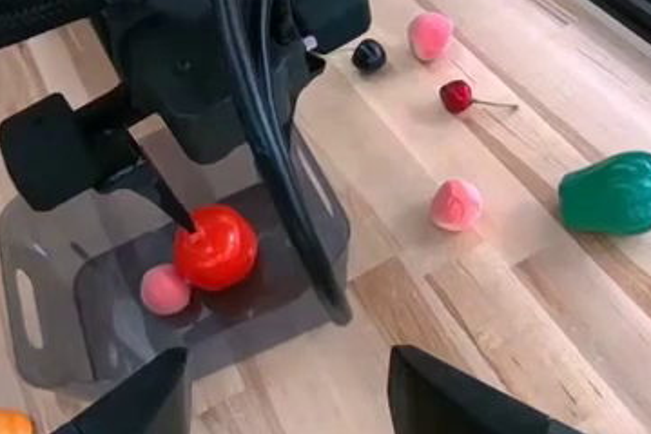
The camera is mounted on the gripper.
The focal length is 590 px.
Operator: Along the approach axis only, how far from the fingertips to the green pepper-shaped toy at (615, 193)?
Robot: 23.2 cm
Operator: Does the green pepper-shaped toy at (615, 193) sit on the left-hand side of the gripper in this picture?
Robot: no
